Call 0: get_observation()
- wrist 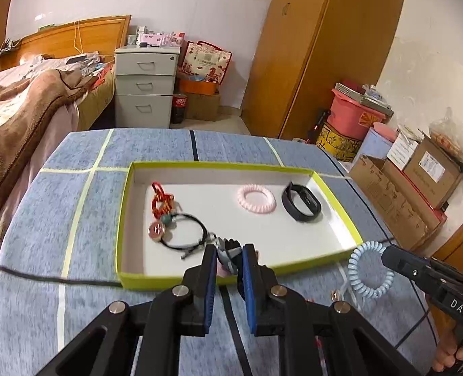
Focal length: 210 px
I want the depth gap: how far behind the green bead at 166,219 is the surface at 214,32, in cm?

109

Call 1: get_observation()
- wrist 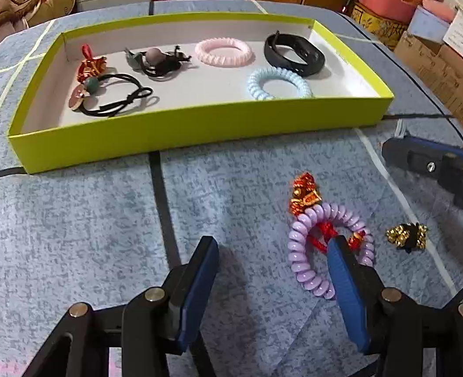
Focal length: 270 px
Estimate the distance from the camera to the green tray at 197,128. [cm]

15

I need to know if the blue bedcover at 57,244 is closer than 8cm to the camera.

no

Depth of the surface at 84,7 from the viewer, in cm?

92

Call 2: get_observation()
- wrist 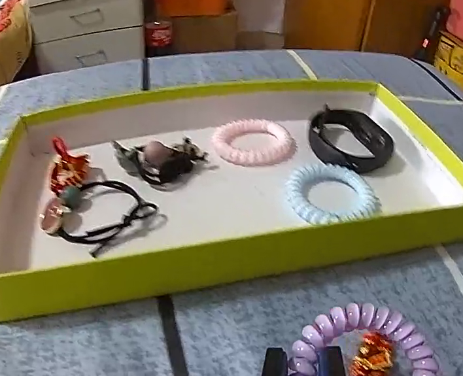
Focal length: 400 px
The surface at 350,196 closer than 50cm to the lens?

yes

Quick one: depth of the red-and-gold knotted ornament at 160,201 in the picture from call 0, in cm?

22

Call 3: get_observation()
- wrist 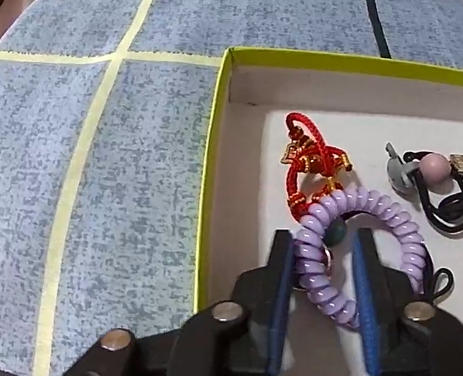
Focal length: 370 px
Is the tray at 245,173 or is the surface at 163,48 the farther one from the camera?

surface at 163,48

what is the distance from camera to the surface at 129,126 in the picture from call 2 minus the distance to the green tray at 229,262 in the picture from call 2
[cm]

11

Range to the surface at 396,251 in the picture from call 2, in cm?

20

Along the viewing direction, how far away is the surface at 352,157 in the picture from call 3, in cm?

16

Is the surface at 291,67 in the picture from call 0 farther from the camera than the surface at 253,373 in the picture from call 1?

yes

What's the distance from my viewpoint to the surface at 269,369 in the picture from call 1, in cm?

10

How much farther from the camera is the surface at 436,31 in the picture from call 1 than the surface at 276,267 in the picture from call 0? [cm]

44

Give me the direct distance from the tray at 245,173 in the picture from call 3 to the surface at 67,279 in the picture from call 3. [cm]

9

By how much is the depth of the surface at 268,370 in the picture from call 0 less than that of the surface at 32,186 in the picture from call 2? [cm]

12

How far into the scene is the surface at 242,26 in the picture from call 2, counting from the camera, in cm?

176

